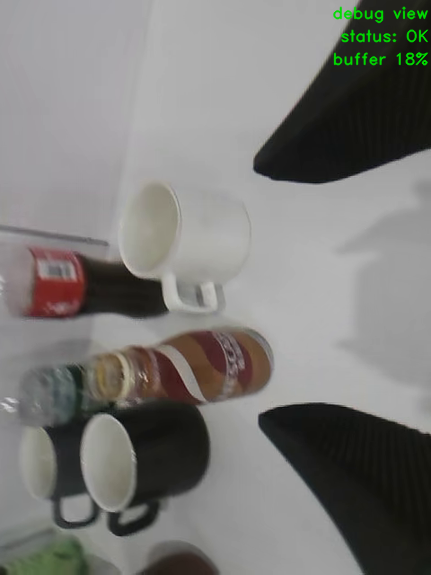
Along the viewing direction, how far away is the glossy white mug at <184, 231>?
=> about 31.4 centimeters
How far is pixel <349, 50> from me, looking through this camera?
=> about 7.5 centimeters
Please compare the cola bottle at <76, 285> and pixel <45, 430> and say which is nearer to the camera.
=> the cola bottle at <76, 285>
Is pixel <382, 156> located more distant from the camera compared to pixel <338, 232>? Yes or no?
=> no
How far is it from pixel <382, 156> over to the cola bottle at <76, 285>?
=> about 28.7 centimeters
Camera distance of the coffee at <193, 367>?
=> about 28.1 centimeters
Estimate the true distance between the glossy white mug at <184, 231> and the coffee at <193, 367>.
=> about 9.7 centimeters
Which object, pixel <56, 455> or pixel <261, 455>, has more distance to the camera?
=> pixel <56, 455>
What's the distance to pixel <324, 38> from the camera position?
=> about 32.5 centimeters
